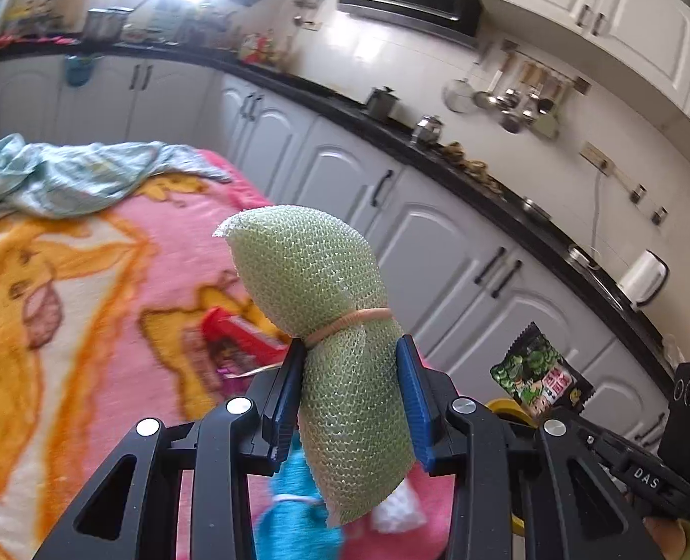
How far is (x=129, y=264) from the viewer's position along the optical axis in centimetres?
29.0

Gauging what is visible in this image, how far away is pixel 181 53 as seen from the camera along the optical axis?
106.3cm

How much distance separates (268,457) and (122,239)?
36.9 centimetres

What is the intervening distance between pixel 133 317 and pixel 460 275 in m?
0.794

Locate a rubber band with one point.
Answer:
[350, 319]

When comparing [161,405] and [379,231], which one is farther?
[379,231]

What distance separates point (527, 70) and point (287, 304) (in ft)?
4.916

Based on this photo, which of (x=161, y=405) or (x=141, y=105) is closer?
(x=161, y=405)

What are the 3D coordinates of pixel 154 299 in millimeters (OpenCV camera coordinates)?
(-198, 21, 277)

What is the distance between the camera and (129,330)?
9.29 inches

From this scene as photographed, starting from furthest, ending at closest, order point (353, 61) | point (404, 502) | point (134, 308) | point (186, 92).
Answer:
1. point (353, 61)
2. point (186, 92)
3. point (134, 308)
4. point (404, 502)

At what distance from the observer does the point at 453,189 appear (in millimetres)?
780

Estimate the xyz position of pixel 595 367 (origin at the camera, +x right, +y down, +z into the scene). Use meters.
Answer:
(0.700, 0.248, 0.626)

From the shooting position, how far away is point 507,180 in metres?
1.153

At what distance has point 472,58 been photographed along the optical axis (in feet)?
3.513

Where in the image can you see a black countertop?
(448, 157)

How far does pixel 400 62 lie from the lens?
1.280 meters

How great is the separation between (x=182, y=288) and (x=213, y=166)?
374 mm

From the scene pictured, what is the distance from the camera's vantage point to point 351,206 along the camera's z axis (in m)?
1.000
